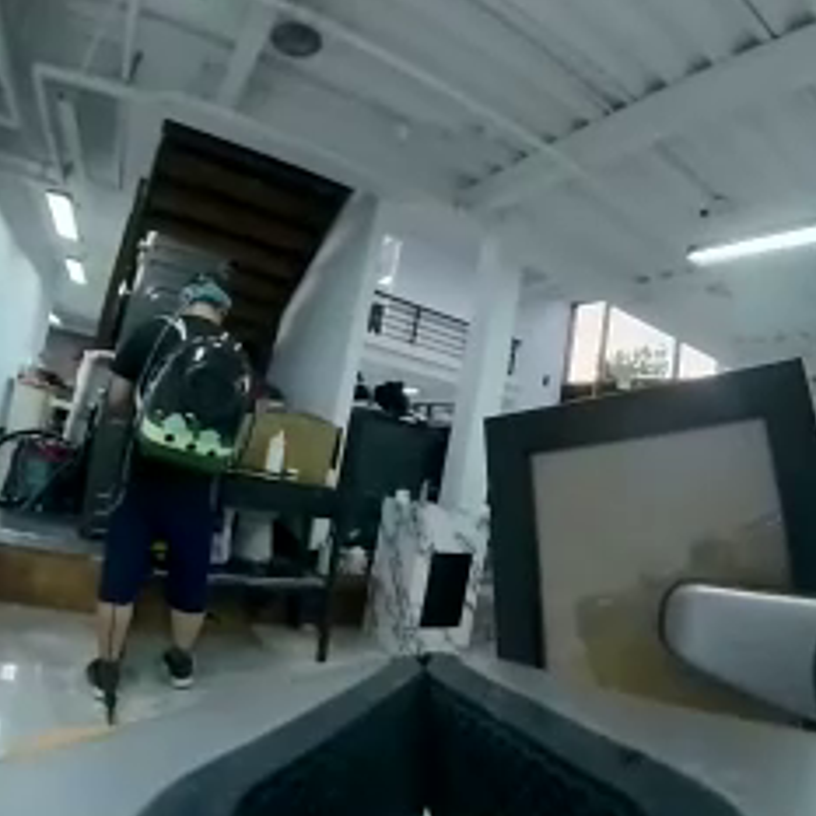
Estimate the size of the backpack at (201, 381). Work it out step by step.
True size ≈ 42.0 cm
Endpoints: (176, 462), (216, 335)
Size in pixels = √((216 − 176)² + (462 − 335)²) = 133 px
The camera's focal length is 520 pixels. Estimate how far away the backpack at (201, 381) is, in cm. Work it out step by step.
Depth = focal length × true size ÷ size in pixels = 520 × 42.0 ÷ 133 = 164.2 cm
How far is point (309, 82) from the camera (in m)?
2.505
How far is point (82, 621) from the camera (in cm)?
205.2
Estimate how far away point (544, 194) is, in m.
3.195
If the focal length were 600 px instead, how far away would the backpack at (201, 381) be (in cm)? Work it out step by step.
Depth = focal length × true size ÷ size in pixels = 600 × 42.0 ÷ 133 = 189.5 cm
